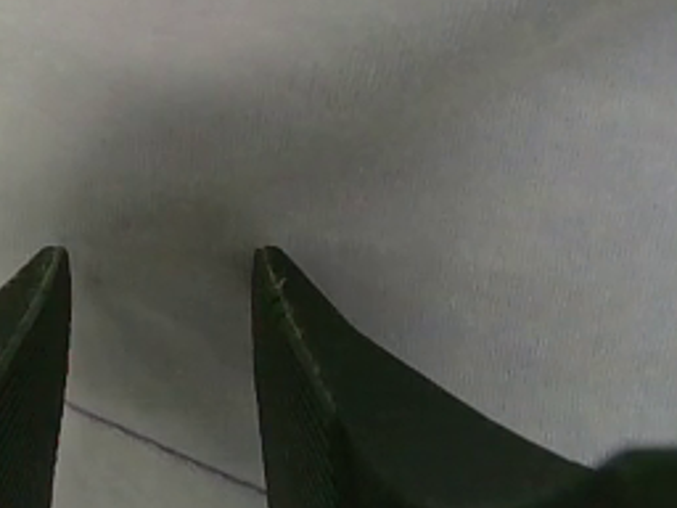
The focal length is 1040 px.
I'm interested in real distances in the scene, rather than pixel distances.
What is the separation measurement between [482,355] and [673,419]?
0.089ft

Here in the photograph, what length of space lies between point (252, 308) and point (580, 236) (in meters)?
0.046

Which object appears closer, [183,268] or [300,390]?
[300,390]

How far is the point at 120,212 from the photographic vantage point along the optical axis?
0.155 meters

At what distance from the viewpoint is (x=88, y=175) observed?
0.503 feet

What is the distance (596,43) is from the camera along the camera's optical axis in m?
0.138

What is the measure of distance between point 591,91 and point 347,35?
0.106 ft

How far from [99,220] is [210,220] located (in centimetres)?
1.7

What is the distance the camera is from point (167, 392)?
0.167 meters

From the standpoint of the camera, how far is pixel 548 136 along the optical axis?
0.471 feet

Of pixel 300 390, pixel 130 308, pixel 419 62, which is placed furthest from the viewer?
pixel 130 308

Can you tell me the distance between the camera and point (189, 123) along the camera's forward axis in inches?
5.83

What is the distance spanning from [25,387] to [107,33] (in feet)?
0.199

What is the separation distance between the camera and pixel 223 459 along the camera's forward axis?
17.1 cm

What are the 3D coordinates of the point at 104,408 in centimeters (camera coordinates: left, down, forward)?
(3.8, 2.5, 17.0)

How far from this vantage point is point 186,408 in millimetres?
168

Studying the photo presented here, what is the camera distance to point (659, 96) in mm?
140

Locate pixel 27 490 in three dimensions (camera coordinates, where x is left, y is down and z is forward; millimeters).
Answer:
(32, 24, 105)

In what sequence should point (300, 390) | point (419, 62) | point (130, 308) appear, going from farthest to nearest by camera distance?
point (130, 308)
point (419, 62)
point (300, 390)

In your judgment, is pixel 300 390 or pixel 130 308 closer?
pixel 300 390

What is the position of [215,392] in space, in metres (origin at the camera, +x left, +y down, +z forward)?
(0.020, 0.022, 0.166)
